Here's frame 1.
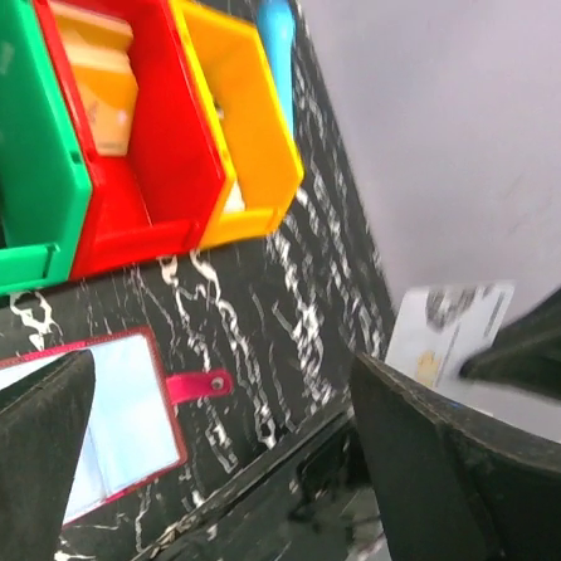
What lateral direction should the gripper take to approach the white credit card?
right
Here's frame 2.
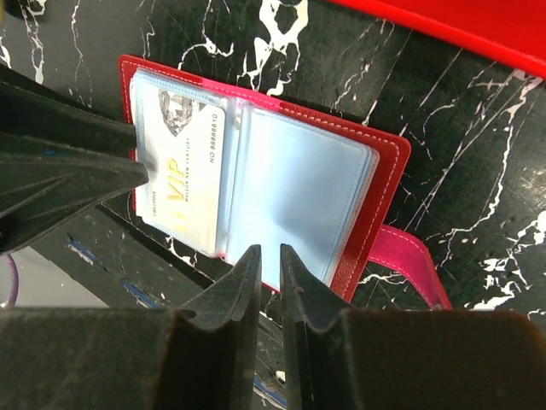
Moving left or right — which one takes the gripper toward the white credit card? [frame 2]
left
